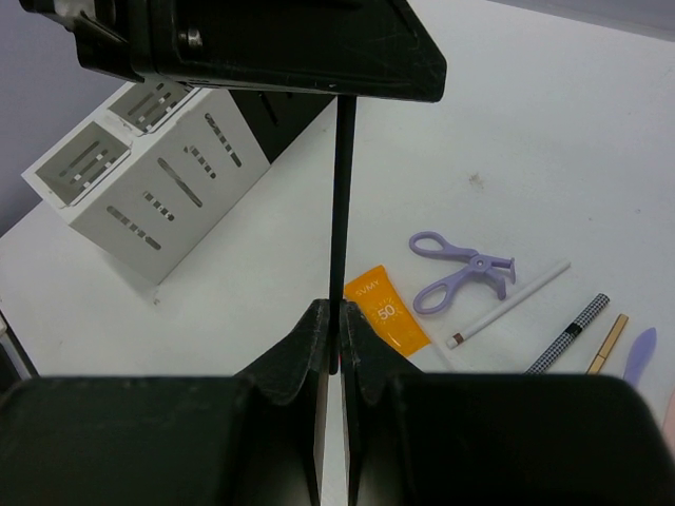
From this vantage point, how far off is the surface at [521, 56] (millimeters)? 480 mm
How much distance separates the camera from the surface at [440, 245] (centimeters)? 39.1 cm
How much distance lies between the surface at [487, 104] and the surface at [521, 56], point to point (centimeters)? 8.4 cm
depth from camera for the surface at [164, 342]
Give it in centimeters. 41.5 cm
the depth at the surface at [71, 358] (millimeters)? 434 mm
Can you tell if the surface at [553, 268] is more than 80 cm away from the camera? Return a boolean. false
